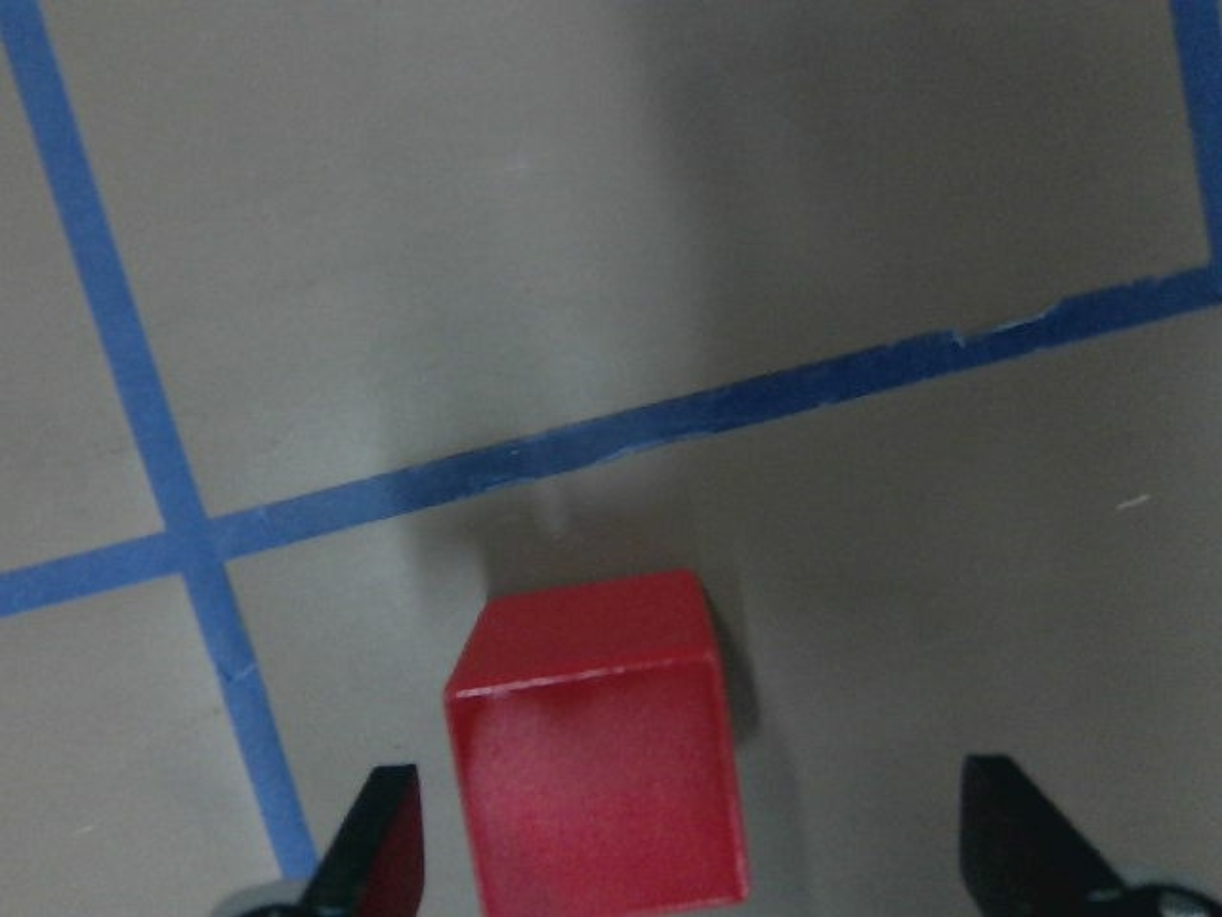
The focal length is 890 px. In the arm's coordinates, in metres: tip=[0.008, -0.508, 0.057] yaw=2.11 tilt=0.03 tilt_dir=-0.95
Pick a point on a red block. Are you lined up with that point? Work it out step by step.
Red block: at (587, 717)
Spot straight below the gripper: (684, 779)
Gap right in the picture ≈ -0.017 m
Gap up in the picture ≈ 0.014 m
Picture right, in the arm's axes = (cos(yaw), sin(yaw)) = (cos(2.11), sin(2.11)) = (-0.513, 0.858)
Picture up, in the arm's axes = (-sin(yaw), cos(yaw)) = (-0.858, -0.513)
Move = gap right × picture right + gap up × picture up = -0.017 × (-0.513, 0.858) + 0.014 × (-0.858, -0.513) = (-0.003, -0.022) m
Goal = tip + move = (0.008, -0.508) + (-0.003, -0.022) = (0.005, -0.530) m
Length of the move = √((-0.003)² + (-0.022)²) = 0.022 m
Lined up (within 0.02 m)? 0.022 ≥ 0.02, so no
